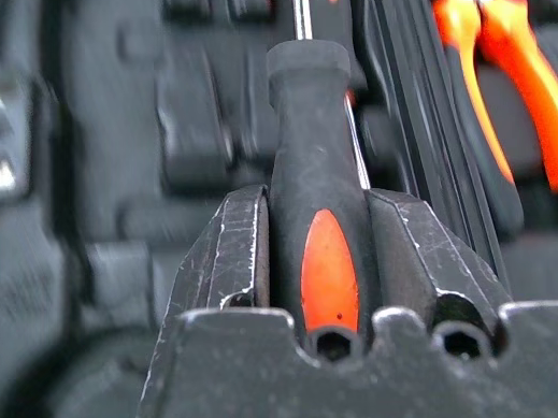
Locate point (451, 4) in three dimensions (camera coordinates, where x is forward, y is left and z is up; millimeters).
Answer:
(166, -69, 83)

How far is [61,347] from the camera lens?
0.11 m

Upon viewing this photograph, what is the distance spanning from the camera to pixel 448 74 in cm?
15.1

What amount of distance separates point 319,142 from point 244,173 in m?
0.05

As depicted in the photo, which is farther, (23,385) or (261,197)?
(23,385)

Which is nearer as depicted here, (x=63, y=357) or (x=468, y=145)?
(x=63, y=357)

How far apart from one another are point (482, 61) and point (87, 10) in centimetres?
15.8

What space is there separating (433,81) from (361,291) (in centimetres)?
10.1

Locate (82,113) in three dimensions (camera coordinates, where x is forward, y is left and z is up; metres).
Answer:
(0.148, 0.069, 0.034)

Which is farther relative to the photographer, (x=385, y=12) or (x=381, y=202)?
(x=385, y=12)

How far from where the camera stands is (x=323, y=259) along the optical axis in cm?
8.0

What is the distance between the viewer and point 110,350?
11.6 centimetres

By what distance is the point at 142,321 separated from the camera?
0.12 m

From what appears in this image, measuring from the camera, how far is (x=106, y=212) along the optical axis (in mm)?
138

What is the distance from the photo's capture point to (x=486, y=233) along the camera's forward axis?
0.433 feet

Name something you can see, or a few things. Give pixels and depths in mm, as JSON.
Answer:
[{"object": "screwdriver", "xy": [314, 200], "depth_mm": 87}]

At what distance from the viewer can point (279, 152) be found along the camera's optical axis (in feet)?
0.33

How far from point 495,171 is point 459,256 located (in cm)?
9.2
